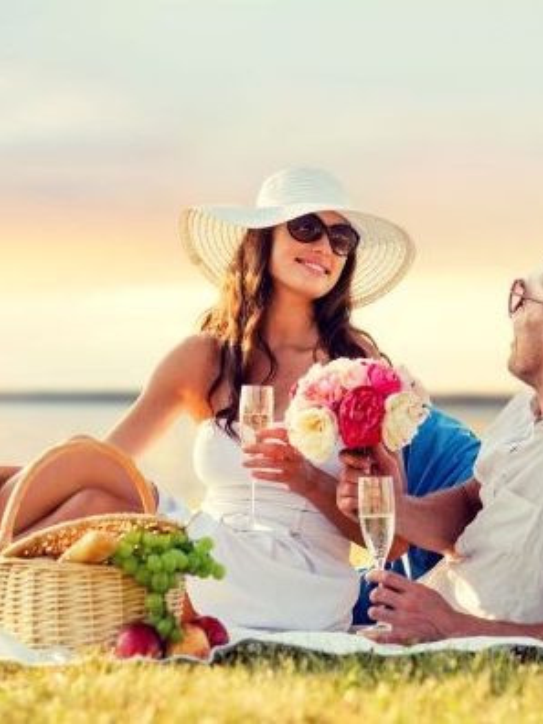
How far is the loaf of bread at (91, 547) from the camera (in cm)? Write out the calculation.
Endpoints: (63, 552), (113, 555)
Real span ~ 18.5 cm
Span in the image = sqrt((113 - 63)**2 + (555 - 552)**2) = 50 px
Focal length ~ 1470 px
Depth = focal length * real span / span in the image = 1470 * 18.5 / 50 = 543.9 cm
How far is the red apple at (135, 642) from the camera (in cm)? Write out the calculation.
Endpoints: (115, 642), (162, 642)
Real span ~ 17.2 cm
Span in the image = 162 - 115 = 47 px
Depth = focal length * real span / span in the image = 1470 * 17.2 / 47 = 538.0 cm
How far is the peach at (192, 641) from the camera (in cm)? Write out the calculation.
Endpoints: (168, 649), (211, 649)
Real span ~ 15.9 cm
Span in the image = 211 - 168 = 43 px
Depth = focal length * real span / span in the image = 1470 * 15.9 / 43 = 543.6 cm
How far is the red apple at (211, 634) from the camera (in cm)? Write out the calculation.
Endpoints: (199, 616), (225, 645)
Real span ~ 14.6 cm
Span in the image = sqrt((225 - 199)**2 + (645 - 616)**2) = 39 px
Depth = focal length * real span / span in the image = 1470 * 14.6 / 39 = 550.3 cm
